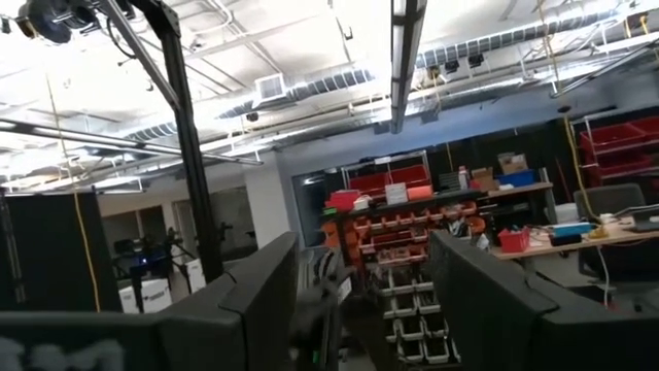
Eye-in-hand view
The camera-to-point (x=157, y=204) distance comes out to 4.81 m.
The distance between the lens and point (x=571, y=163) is 4.53 m.
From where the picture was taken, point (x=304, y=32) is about 3.42 m away.
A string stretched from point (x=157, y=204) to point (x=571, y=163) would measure 5.89 m.
